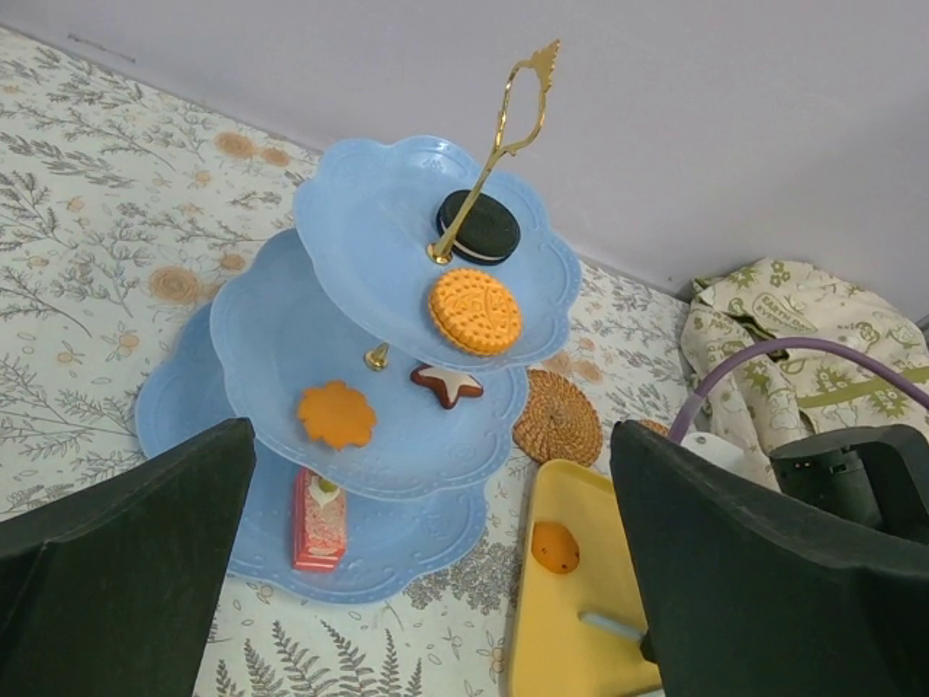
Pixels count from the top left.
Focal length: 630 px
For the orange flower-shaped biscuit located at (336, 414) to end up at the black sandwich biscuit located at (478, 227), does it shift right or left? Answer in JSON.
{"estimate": "right"}

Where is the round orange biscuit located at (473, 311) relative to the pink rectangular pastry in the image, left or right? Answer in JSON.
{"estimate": "right"}

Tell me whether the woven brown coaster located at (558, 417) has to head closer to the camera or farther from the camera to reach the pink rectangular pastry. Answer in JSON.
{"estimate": "closer"}

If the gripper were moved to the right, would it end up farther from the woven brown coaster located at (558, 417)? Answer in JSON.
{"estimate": false}

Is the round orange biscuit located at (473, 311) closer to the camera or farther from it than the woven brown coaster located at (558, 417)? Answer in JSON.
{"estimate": "closer"}

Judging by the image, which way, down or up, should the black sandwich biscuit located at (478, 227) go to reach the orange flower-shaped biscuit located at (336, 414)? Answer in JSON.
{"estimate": "down"}

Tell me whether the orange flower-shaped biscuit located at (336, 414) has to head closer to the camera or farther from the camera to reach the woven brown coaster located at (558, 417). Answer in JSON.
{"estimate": "farther"}

